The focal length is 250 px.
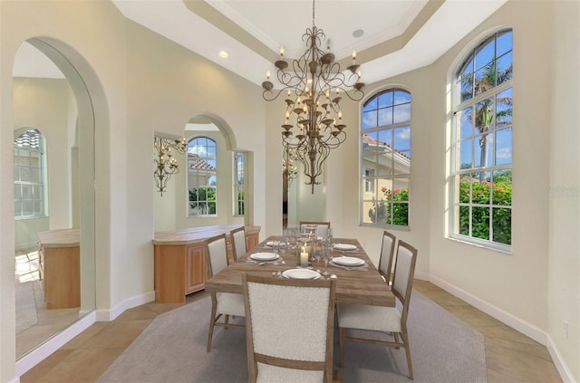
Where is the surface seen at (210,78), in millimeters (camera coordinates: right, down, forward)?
(-1185, -1693, 3736)

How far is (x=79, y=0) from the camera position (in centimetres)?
223

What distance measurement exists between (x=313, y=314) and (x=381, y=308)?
957 mm

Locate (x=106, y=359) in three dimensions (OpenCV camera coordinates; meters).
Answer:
(-1.49, 1.36, 2.03)

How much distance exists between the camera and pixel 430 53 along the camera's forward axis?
140 inches

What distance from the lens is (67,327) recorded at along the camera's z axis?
90.4 inches

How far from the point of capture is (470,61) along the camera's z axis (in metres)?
3.30

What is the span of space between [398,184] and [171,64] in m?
3.91

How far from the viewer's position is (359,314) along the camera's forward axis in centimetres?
186

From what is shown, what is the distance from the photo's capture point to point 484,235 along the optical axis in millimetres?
3104

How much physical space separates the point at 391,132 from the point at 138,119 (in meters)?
3.88

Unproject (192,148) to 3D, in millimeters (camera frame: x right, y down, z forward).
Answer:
(-2671, -1193, 6855)

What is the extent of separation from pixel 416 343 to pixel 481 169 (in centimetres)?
222

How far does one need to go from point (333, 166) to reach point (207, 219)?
376 cm

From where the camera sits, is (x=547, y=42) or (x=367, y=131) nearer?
(x=547, y=42)

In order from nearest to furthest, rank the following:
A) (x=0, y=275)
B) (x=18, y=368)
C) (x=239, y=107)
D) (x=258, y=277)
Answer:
(x=258, y=277), (x=0, y=275), (x=18, y=368), (x=239, y=107)

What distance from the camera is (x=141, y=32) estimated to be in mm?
2973

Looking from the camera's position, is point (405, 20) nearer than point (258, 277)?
No

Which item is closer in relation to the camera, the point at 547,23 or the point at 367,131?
the point at 547,23

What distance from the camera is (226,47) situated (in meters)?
3.40

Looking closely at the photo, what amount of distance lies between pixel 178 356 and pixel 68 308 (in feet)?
4.65

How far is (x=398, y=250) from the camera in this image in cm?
218

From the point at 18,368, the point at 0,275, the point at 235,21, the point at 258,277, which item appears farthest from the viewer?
the point at 235,21
